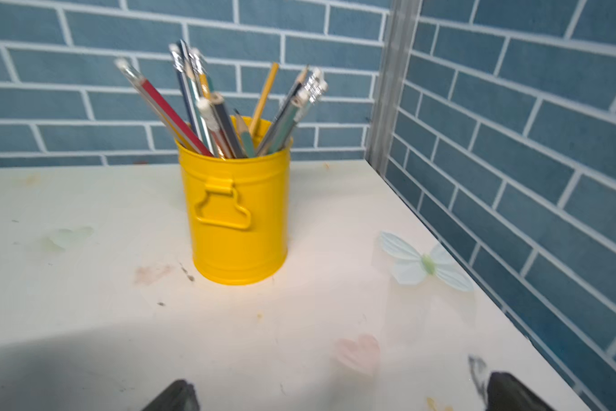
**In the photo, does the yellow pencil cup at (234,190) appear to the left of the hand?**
yes

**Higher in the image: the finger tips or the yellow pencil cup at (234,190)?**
the yellow pencil cup at (234,190)

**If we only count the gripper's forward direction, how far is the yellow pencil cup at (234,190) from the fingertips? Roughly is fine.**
15 centimeters

